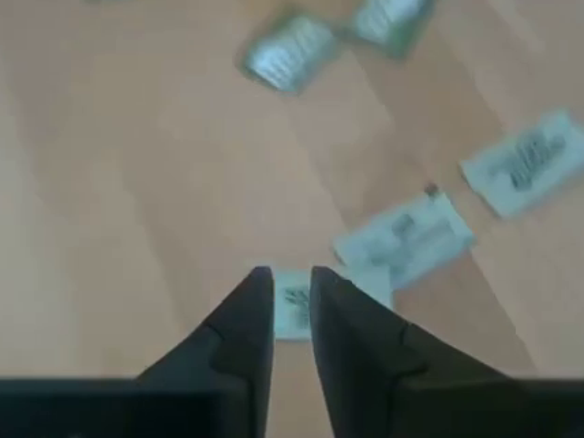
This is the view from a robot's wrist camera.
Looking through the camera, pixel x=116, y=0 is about 25.8 cm away.
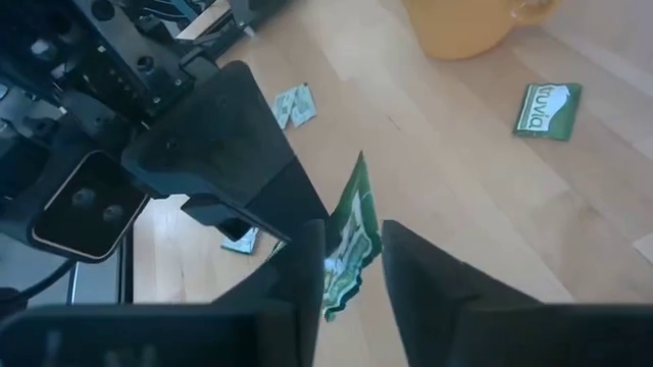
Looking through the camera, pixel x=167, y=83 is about 12.6 cm away.
